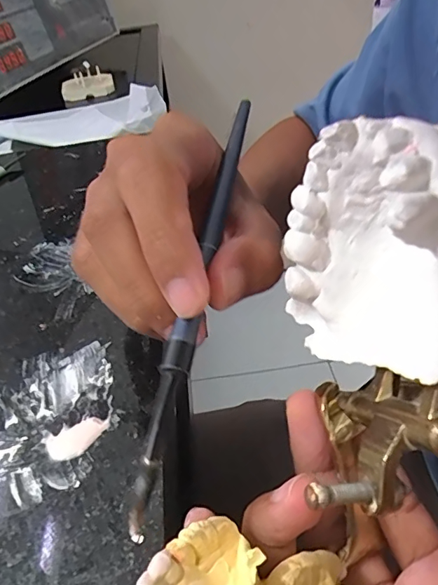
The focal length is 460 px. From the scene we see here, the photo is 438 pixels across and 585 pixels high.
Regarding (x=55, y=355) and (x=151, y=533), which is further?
(x=55, y=355)

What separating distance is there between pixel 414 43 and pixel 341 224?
20.1cm

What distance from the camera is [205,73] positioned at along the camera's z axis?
0.993 metres

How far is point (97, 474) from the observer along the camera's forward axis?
0.521 feet

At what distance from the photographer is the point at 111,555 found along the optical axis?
0.138 metres

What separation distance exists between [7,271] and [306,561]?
0.706 feet

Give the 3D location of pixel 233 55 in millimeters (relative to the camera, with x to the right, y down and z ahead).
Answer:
(32, -517, 1008)

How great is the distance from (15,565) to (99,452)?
4.1cm

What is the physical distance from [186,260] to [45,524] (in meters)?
0.097

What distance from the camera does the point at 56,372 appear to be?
197 mm

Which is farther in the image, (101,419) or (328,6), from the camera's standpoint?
(328,6)

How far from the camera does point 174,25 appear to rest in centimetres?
90.5

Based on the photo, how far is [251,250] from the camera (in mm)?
153

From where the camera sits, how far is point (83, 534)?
14.3 centimetres

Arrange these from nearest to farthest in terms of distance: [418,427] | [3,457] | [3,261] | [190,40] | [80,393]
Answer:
[418,427]
[3,457]
[80,393]
[3,261]
[190,40]

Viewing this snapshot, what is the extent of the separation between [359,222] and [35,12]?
609mm

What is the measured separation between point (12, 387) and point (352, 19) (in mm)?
1085

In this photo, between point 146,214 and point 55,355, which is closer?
point 146,214

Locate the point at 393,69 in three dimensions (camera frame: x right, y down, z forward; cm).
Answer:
(10.9, -13.9, 29.0)

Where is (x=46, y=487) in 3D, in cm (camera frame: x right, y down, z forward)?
(-6.0, 6.7, 15.7)

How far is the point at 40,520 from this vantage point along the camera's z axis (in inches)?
5.82

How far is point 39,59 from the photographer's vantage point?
577 mm

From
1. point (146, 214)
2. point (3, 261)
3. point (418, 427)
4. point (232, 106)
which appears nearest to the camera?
point (418, 427)
